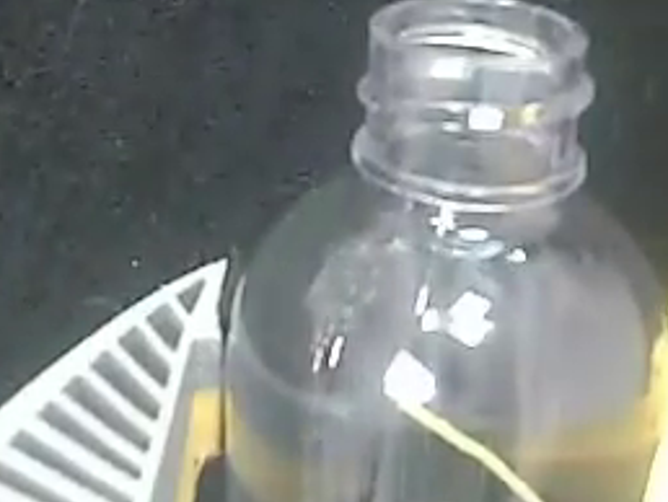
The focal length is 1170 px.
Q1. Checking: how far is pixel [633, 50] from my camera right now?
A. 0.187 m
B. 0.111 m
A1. A

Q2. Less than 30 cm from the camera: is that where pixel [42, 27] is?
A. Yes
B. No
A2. A

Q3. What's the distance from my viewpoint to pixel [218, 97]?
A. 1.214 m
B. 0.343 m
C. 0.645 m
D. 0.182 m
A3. D

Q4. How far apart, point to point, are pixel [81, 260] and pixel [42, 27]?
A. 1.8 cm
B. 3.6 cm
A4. B

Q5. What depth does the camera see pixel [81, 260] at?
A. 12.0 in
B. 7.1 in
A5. B

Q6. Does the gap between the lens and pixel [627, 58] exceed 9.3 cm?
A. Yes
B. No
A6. A

